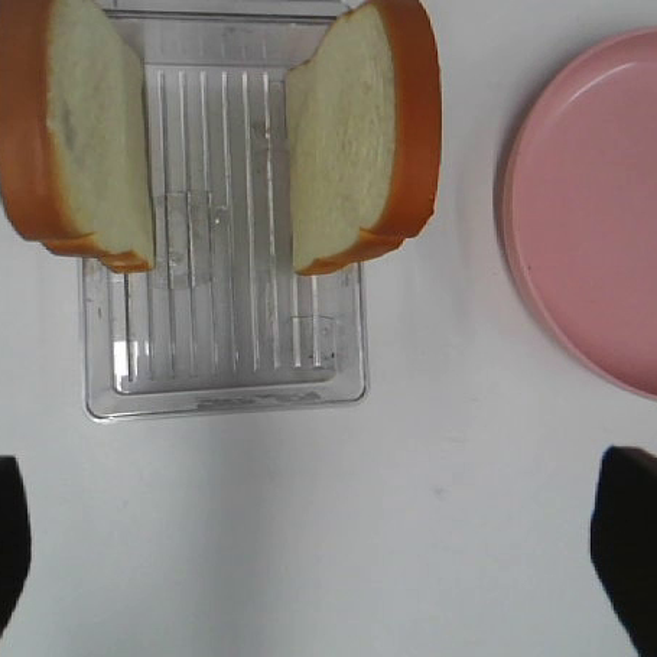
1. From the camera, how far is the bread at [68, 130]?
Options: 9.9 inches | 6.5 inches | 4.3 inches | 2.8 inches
9.9 inches
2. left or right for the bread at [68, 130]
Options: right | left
left
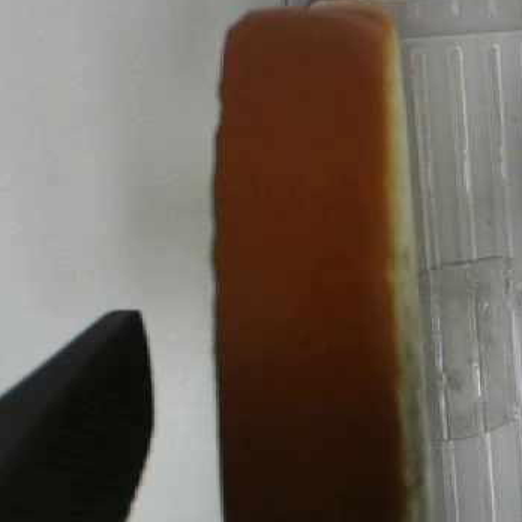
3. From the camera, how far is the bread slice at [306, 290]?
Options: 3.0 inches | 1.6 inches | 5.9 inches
3.0 inches
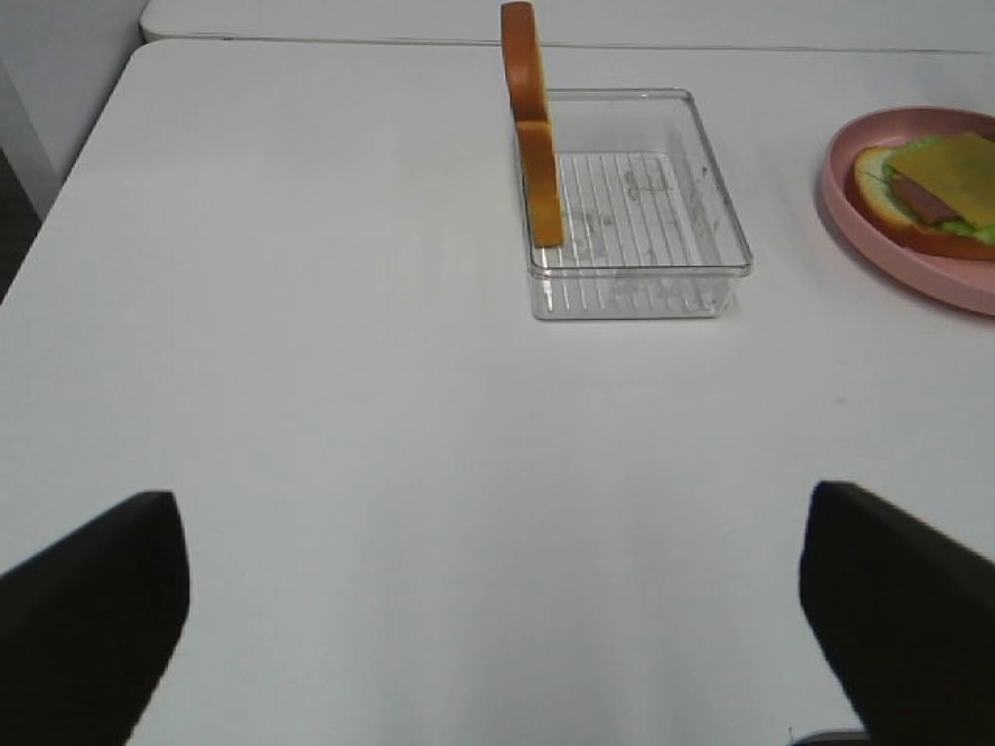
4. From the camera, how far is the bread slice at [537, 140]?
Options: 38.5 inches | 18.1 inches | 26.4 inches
18.1 inches
